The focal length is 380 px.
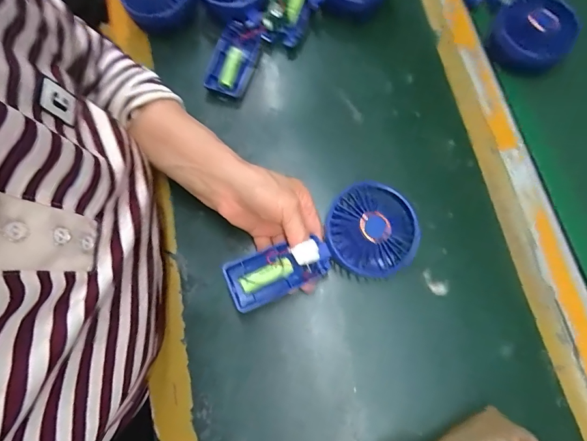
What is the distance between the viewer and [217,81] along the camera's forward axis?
0.44 m

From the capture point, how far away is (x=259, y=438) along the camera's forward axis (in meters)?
0.34

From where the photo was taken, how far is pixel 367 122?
17.35 inches

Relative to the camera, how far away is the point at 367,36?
451mm

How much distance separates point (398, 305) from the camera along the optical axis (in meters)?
0.37

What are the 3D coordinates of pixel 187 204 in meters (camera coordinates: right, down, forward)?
(-0.116, -0.018, 0.413)

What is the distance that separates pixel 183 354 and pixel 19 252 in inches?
7.71

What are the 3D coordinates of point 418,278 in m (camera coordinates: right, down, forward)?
(0.125, 0.058, 0.375)

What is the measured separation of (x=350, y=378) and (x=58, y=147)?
0.30m

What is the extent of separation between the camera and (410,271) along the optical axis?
376 mm

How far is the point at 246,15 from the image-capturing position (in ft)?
1.45

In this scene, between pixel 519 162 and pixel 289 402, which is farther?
pixel 519 162

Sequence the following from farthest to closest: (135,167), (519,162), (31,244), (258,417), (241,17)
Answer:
(241,17), (519,162), (258,417), (135,167), (31,244)

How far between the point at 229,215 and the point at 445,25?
36.3cm

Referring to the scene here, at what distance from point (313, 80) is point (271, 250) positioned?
0.758ft

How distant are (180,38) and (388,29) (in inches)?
9.77

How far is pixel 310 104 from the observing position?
465 mm

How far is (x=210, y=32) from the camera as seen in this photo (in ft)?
1.56

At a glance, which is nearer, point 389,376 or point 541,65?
point 389,376

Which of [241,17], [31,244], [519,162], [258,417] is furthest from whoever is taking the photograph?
[241,17]

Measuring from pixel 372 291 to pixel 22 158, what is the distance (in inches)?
12.07

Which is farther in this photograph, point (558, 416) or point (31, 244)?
point (558, 416)

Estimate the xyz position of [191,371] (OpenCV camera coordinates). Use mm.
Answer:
(-97, 145, 360)
